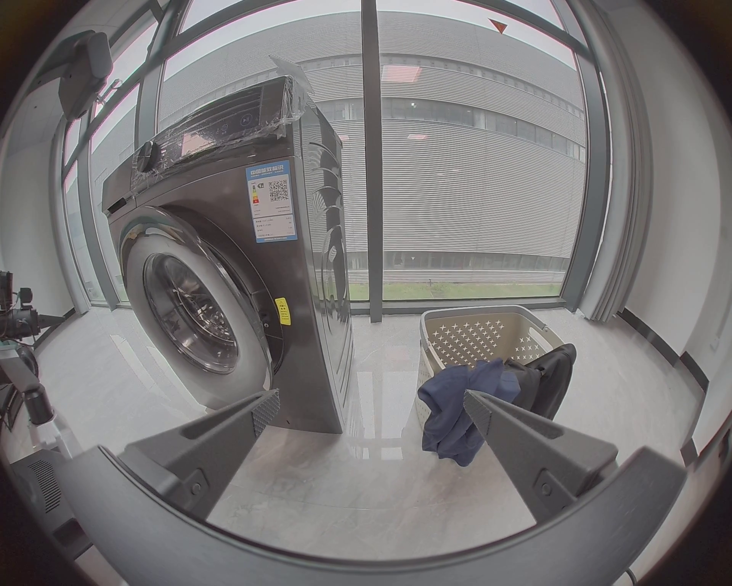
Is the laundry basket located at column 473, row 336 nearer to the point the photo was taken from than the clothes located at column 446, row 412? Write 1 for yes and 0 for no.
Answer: 0
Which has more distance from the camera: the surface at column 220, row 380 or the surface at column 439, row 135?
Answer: the surface at column 439, row 135
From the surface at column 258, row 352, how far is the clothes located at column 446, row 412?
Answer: 336 mm
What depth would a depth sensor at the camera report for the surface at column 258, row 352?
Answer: 279 mm
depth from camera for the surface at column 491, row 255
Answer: 1062 mm
